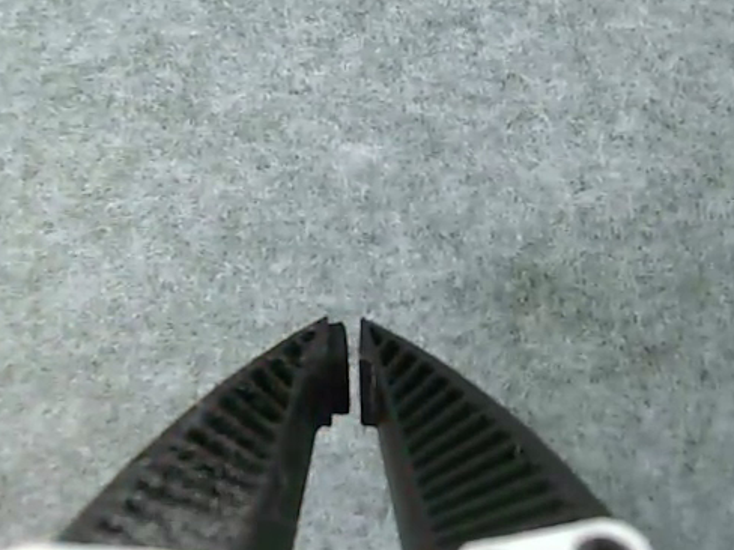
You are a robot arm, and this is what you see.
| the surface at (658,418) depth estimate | 15.5 centimetres |
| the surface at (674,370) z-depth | 15.6 centimetres |
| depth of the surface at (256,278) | 17.7 centimetres |
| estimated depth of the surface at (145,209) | 18.6 centimetres |
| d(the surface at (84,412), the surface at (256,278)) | 5.5 centimetres |
